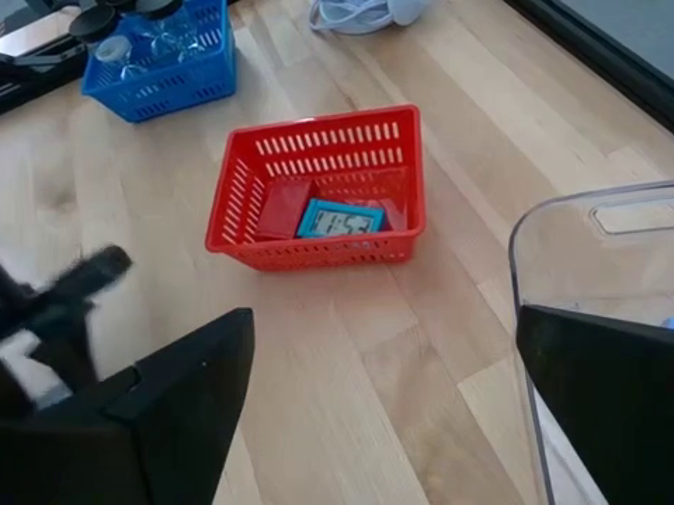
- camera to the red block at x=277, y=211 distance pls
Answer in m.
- 0.375 m from the camera.
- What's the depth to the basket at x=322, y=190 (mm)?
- The camera is 388 mm from the basket at x=322, y=190.
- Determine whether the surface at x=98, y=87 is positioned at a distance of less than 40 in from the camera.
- yes
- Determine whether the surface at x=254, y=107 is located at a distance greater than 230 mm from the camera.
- yes
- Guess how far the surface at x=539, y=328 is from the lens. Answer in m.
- I'd say 0.097 m.
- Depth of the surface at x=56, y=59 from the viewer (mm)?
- 557 mm from the camera.
